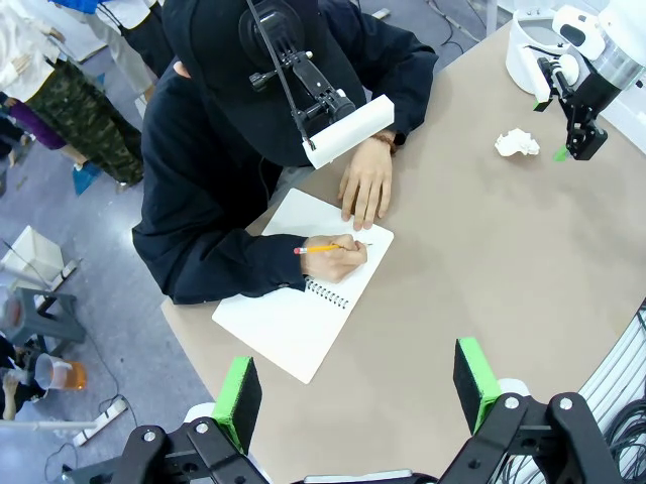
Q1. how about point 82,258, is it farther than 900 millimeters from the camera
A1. Yes

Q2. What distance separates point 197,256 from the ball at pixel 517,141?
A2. Approx. 585 millimeters

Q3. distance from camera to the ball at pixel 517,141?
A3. Approx. 570 millimeters

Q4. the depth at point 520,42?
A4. Approx. 537 millimeters

